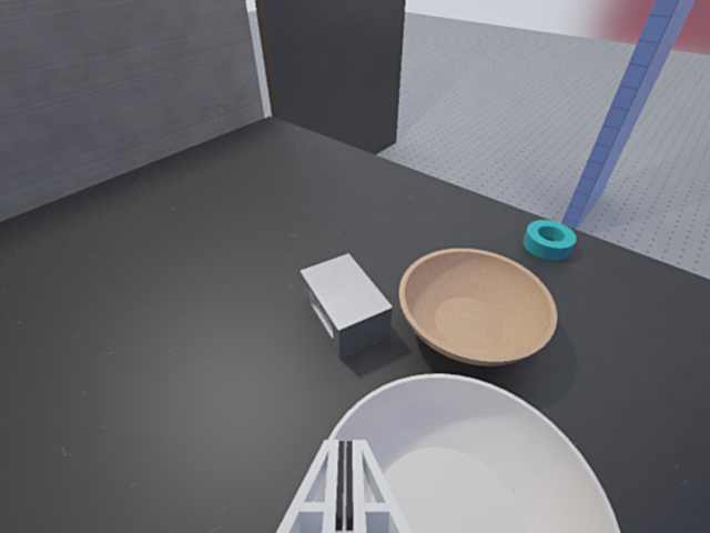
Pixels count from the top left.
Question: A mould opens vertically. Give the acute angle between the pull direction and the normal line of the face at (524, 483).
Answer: Roughly 31 deg

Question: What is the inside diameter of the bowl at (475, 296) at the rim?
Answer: Roughly 133 mm

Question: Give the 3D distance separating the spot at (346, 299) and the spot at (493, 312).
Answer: Roughly 154 mm

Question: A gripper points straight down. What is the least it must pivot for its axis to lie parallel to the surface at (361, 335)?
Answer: Roughly 0 deg

